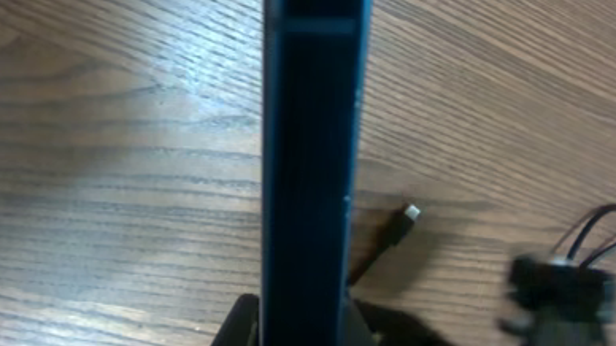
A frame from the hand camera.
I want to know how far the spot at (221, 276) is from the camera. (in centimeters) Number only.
29.3
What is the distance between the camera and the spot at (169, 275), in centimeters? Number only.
28.0
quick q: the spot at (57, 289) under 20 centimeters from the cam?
no
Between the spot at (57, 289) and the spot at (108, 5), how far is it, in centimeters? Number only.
14.4
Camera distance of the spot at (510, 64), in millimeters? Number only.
334
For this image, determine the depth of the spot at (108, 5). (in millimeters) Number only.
233
